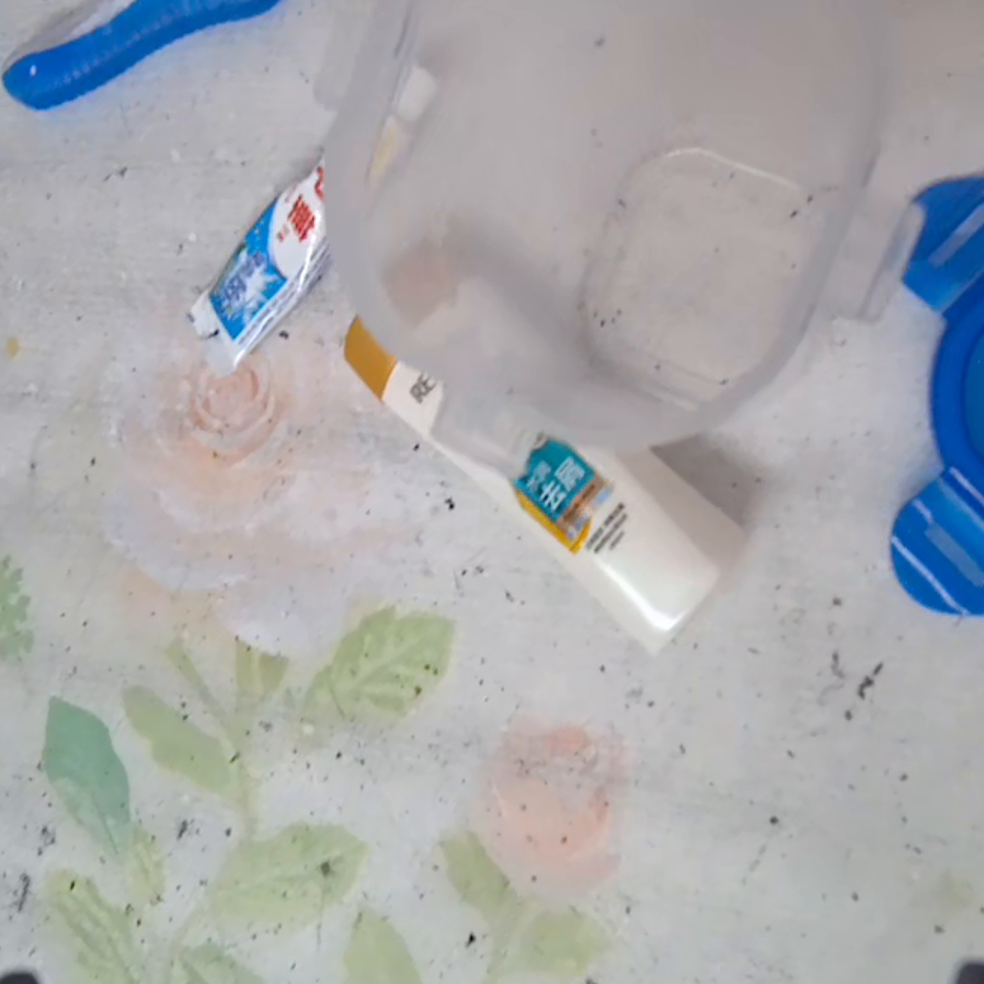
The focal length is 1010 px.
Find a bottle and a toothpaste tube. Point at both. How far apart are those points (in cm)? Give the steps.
Bottle: at (633, 527), depth: about 25.6 cm
Toothpaste tube: at (281, 257), depth: about 30.7 cm
Difference across the image: about 12.2 cm
Depth difference = 30.7 - 25.6 = 5.1 cm
Straight-line distance = sqrt(difference across the image^2 + depth difference^2) = sqrt(12.2^2 + 5.1^2) = 13.2 cm
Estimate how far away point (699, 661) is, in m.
0.279
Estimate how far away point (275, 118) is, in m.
0.319
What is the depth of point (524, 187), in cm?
29.3
